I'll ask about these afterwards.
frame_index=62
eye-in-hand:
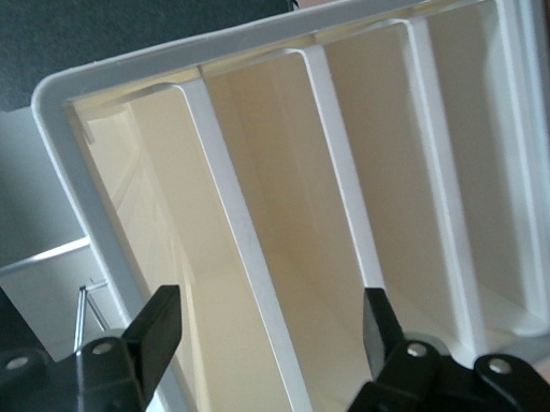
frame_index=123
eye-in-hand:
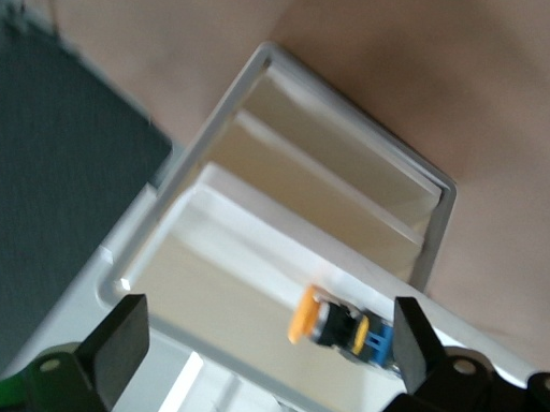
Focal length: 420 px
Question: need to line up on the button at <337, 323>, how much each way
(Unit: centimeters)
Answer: Right by 3.4 cm and down by 4.0 cm

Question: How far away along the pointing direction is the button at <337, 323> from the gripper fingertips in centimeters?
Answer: 7.6 cm

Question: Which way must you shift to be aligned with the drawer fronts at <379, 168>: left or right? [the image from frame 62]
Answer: Right

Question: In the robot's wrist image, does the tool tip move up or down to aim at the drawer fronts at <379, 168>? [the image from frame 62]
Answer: Up

